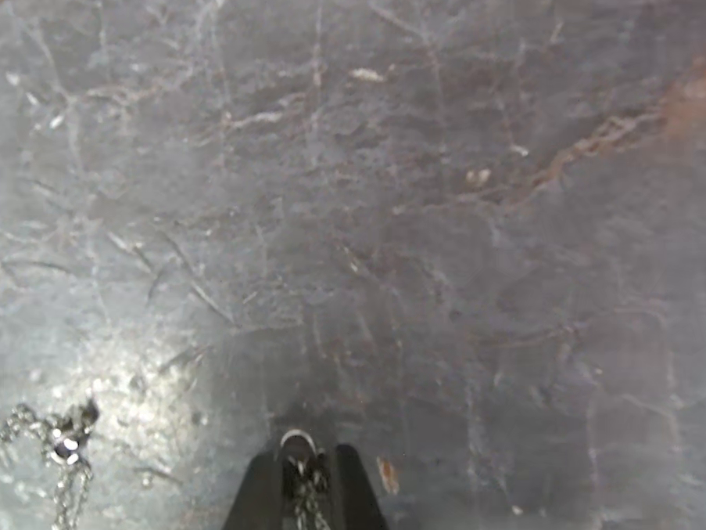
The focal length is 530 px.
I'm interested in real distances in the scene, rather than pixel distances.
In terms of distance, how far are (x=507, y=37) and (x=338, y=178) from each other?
0.036 meters

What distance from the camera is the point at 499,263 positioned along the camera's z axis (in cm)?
9.6

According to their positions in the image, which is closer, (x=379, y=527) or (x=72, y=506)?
(x=379, y=527)

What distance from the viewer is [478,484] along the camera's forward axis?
10.7 centimetres

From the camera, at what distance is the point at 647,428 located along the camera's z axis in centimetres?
10.6

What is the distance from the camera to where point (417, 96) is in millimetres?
88

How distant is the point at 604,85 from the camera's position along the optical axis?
0.089 metres

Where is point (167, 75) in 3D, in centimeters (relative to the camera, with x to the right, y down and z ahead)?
(-3.2, -3.1, 8.5)

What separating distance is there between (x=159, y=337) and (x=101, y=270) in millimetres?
16

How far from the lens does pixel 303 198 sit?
0.300 feet

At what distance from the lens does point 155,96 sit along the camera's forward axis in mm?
86

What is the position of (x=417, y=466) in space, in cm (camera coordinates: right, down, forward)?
(1.1, 3.4, 10.6)

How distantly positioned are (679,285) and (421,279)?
4.5 cm

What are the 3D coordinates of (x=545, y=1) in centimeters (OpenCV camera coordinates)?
(3.1, -4.0, 8.5)

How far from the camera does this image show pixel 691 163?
0.305 feet

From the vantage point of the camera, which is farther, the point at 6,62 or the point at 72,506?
the point at 72,506

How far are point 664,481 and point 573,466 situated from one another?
1.7 cm

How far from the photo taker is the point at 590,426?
4.14 inches
